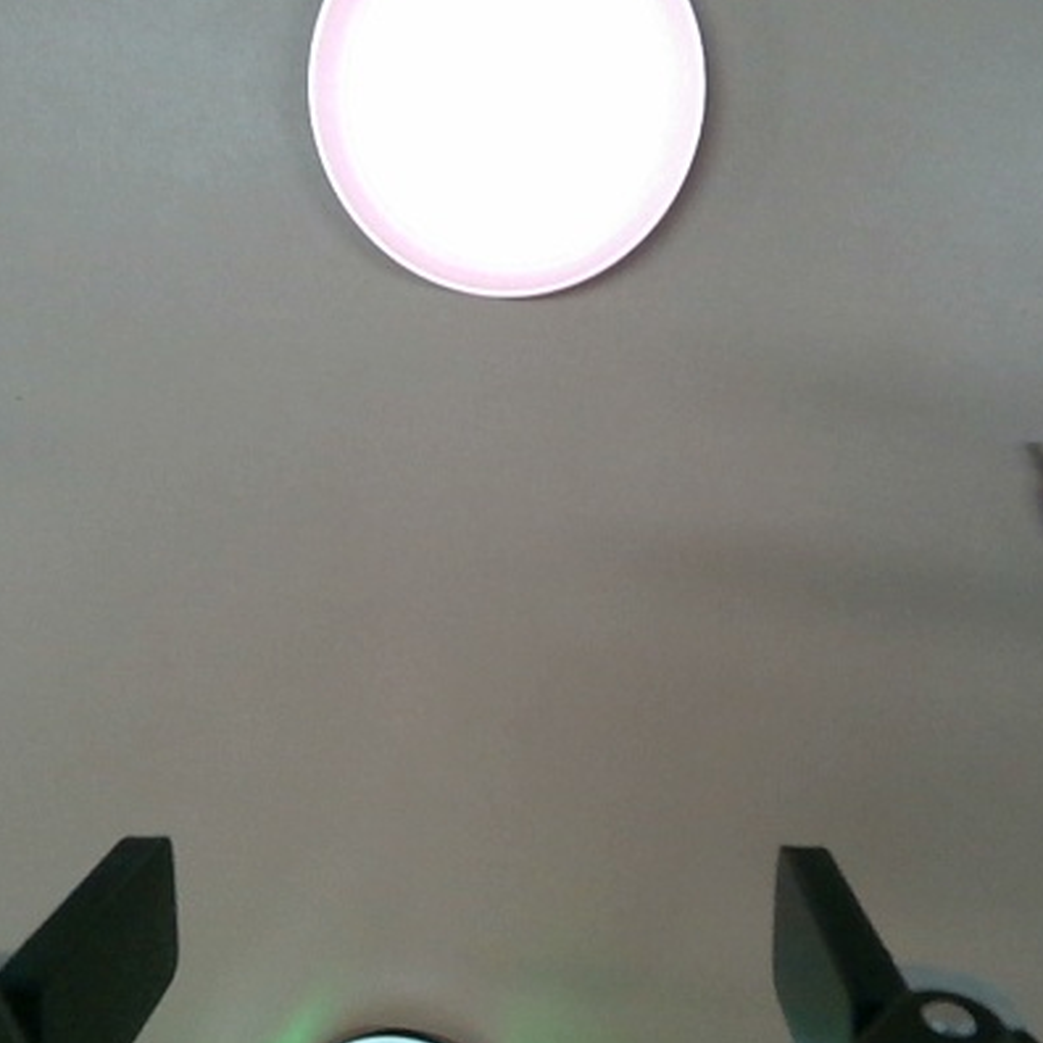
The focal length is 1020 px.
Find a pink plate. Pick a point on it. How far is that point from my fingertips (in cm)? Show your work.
Where the fingertips would meet: at (476, 905), depth ≈ 16.4 cm
Pink plate: at (507, 59), depth ≈ 51.8 cm
Forward = object depth - fingertip depth = 51.8 - 16.4 = 35.4 cm
Right of the fingertips ≈ -0.7 cm
Down from the fingertips ≈ -29.7 cm
Total distance = √(forward² + right² + down²) = √(35.4² + (-0.7)² + (-29.7)²) = 46.2 cm
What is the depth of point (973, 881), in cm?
64.7
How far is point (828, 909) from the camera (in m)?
0.128
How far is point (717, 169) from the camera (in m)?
0.534
